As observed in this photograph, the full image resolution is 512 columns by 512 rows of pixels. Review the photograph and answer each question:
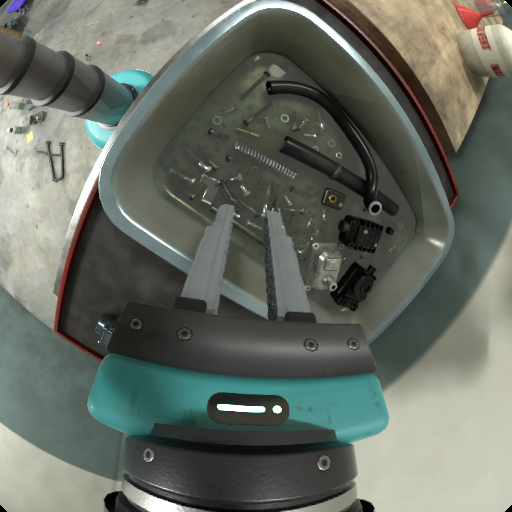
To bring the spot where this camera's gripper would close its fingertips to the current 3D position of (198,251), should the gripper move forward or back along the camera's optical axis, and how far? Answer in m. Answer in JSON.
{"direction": "back", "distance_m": 0.061}

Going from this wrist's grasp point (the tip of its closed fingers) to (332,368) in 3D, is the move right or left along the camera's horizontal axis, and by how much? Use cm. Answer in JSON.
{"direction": "right", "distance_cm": 2.7}

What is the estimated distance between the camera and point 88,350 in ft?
0.941

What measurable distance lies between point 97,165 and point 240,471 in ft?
1.050

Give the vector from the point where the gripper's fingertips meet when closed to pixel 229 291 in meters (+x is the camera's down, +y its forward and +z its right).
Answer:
(0.064, 0.037, -0.020)

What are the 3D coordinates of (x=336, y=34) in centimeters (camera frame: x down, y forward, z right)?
(-20.3, 11.1, 7.4)

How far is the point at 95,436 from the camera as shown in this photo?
0.907 metres

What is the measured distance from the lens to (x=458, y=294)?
0.232 metres

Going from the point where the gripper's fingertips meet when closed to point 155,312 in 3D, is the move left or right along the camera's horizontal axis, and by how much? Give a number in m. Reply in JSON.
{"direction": "left", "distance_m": 0.025}

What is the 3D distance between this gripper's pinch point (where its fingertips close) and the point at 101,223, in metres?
0.192

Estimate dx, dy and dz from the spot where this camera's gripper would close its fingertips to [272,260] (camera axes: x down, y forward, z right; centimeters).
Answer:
(3.2, -5.6, 1.4)

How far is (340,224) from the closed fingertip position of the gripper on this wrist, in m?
0.142

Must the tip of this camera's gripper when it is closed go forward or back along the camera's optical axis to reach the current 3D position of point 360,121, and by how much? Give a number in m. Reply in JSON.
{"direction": "forward", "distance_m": 0.030}

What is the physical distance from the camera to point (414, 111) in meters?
0.212

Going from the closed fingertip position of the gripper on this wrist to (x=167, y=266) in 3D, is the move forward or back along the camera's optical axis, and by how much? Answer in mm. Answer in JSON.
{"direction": "forward", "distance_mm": 90}

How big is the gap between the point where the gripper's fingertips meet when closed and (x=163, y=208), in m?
0.095

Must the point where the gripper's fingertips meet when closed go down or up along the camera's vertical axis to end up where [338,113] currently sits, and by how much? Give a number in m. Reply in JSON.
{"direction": "up", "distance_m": 0.128}

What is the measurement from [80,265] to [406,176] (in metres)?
0.457

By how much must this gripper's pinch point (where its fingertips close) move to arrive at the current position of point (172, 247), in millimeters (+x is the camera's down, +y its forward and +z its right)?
(23, 11, -67)
